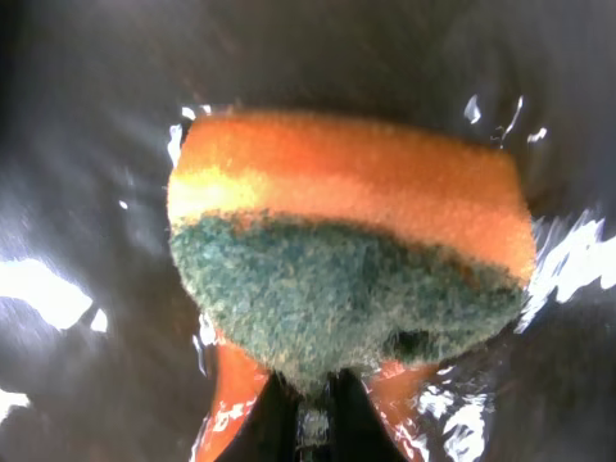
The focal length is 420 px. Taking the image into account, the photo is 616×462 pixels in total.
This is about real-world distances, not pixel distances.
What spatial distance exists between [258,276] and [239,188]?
0.055ft

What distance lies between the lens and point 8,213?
88 mm

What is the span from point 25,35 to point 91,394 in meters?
0.081

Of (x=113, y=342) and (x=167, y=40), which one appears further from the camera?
(x=113, y=342)

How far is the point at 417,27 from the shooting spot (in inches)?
2.83

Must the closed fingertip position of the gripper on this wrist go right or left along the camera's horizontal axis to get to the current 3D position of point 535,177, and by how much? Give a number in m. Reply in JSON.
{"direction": "right", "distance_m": 0.042}

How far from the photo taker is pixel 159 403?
0.106 metres

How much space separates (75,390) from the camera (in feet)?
0.344

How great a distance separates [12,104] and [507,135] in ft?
0.308

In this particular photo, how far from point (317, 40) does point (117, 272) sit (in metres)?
0.063

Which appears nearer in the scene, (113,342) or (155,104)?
(155,104)

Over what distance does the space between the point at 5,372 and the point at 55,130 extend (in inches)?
2.51

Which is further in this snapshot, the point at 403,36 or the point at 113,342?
the point at 113,342

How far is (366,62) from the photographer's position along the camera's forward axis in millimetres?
74

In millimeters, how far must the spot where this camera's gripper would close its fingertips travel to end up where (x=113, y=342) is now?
49

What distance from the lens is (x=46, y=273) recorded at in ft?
0.304

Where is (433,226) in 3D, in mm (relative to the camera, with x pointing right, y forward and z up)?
(23, 77, 1)

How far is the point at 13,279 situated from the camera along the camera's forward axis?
9.3cm

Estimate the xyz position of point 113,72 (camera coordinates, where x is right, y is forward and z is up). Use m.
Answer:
(-0.035, 0.076, 0.029)

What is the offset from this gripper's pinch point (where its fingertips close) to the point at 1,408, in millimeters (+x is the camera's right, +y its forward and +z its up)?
(-81, 13, -11)

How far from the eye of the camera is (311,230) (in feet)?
0.248

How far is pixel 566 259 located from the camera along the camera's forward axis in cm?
8.7

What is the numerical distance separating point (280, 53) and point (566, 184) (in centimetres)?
6.1

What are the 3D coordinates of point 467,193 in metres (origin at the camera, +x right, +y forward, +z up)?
(0.031, 0.078, 0.007)
